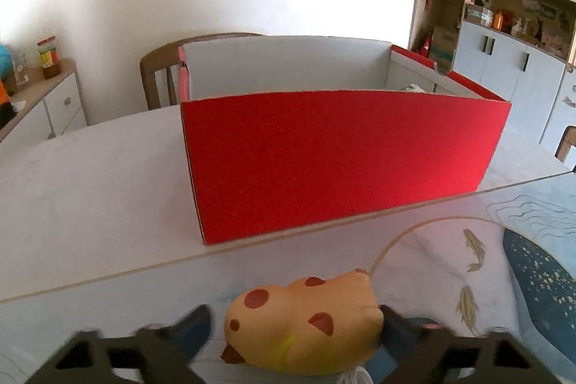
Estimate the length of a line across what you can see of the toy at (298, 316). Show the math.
Physical span ≈ 4.2 cm
Edges: (293, 282), (308, 375)
Span in pixels = √((308 - 293)² + (375 - 282)²) = 94 px
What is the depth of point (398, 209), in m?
0.253
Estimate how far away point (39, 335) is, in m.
0.147
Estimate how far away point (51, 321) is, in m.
0.156
